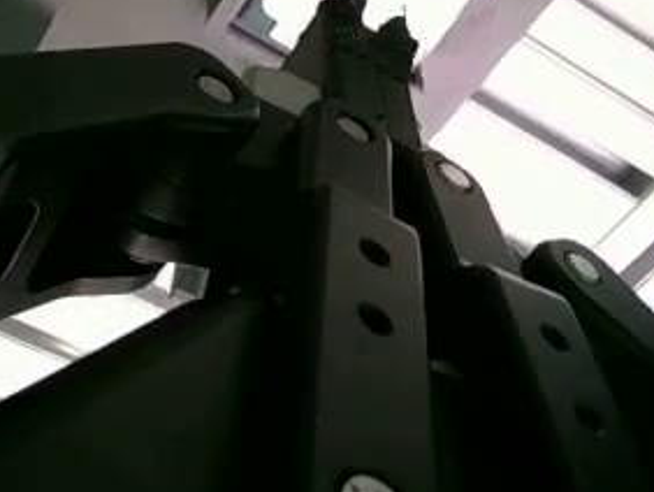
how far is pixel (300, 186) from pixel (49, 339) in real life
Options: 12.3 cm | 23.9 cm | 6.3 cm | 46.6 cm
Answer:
23.9 cm
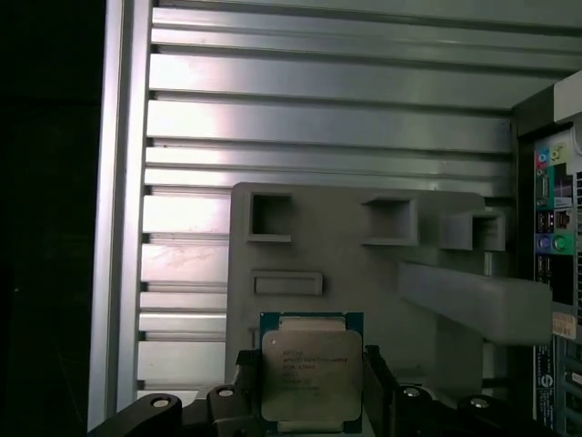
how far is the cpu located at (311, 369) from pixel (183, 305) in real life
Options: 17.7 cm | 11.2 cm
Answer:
17.7 cm
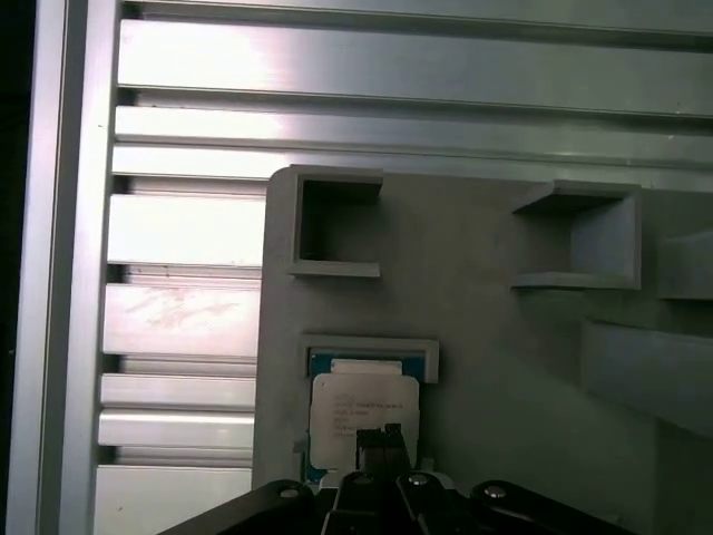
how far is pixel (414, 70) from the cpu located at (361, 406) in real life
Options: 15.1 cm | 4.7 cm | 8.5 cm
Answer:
15.1 cm
